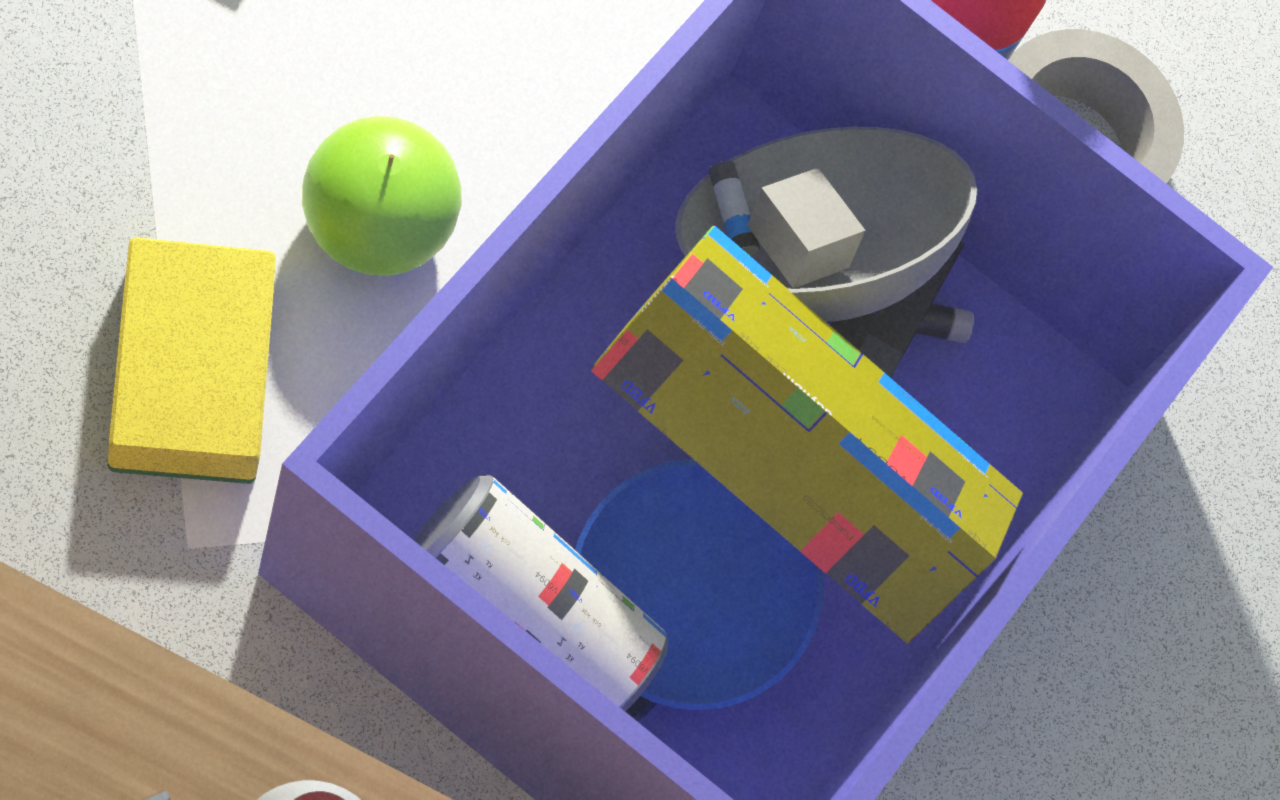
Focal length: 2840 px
Using depth, how far is the can seen at <545, 588> from the sponge seen at <192, 361>?
0.23m

What depth does the camera see the surface at <748, 322> at?
1.33m

Tell me the distance between the camera and the battery seen at <733, 206>.
1.47m

